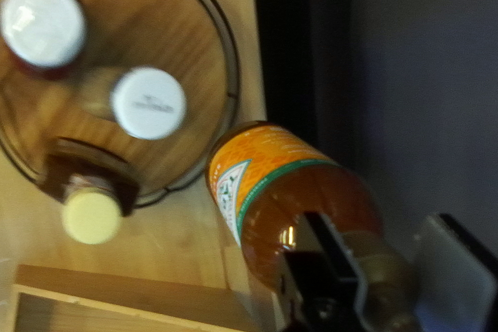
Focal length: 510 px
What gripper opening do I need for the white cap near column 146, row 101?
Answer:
4.2 cm, roughly.
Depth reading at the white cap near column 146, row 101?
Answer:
I'd say 29.8 cm.
